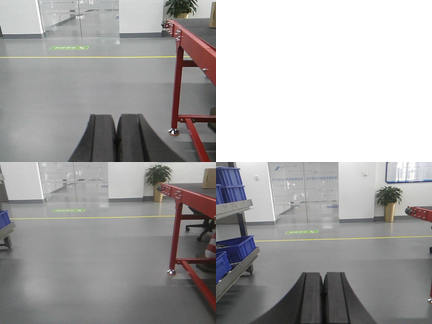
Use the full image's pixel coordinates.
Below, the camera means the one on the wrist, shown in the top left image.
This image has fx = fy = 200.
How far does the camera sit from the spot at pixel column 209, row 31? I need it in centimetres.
Around 116.8 cm.
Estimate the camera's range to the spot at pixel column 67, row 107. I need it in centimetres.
The depth is 187.0 cm.
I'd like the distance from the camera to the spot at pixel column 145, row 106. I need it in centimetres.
The camera is 181.3 cm from the spot at pixel column 145, row 106.
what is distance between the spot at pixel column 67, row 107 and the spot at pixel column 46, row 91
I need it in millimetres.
Straight line: 445 mm.
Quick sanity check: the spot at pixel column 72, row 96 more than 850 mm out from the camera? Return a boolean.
True
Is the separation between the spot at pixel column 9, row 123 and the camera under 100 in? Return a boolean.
True
